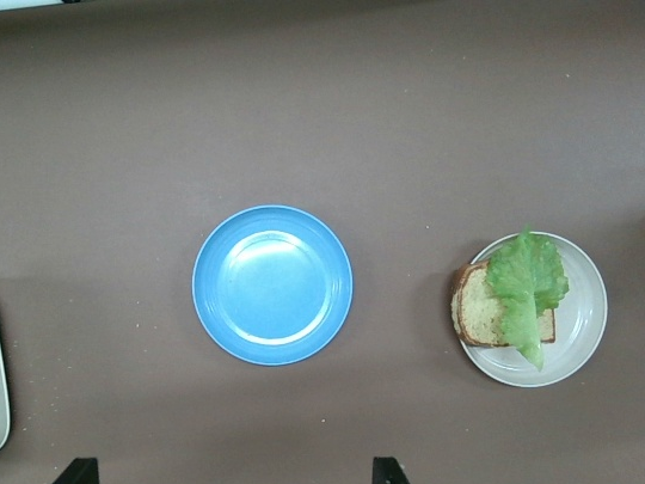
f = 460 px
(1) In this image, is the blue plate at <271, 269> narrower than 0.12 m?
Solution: No
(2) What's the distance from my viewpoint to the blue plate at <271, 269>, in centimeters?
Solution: 59.1 cm
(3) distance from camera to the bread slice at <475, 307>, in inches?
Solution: 22.2 in
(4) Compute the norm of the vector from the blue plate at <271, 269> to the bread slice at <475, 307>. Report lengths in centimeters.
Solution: 25.5 cm
